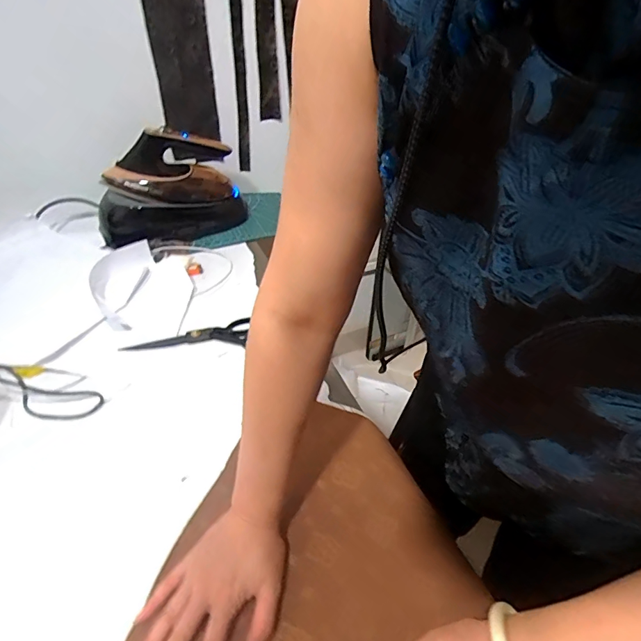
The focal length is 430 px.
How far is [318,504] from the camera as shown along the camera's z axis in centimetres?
50.0

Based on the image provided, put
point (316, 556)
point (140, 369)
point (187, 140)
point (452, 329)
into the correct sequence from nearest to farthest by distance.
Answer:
point (452, 329)
point (316, 556)
point (140, 369)
point (187, 140)

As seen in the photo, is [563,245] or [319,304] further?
[319,304]

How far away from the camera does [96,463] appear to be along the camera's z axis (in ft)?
1.867

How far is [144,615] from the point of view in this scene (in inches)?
16.16

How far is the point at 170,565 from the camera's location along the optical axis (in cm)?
44.3

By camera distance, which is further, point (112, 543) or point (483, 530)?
point (483, 530)

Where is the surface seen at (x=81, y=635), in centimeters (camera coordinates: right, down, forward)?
(-27.1, 35.7, 48.3)

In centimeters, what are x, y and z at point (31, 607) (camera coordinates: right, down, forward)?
(-32.2, 32.0, 47.4)

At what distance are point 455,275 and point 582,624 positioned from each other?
304 millimetres

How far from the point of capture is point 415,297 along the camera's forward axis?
27.4 centimetres

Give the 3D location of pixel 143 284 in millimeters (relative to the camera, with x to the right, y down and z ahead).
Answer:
(-318, -64, 766)

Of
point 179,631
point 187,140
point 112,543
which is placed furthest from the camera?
point 187,140

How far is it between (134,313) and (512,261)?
674 millimetres

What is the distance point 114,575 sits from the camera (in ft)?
1.734

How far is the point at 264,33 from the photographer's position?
0.886m

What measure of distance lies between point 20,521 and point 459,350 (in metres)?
0.561

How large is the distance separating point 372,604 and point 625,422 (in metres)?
0.340

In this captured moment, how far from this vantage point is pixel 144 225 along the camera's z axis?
0.850 metres

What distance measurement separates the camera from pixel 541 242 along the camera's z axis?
167 millimetres

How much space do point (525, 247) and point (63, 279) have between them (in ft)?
3.166

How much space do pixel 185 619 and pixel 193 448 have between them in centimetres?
25.2

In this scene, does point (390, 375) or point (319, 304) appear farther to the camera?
point (390, 375)
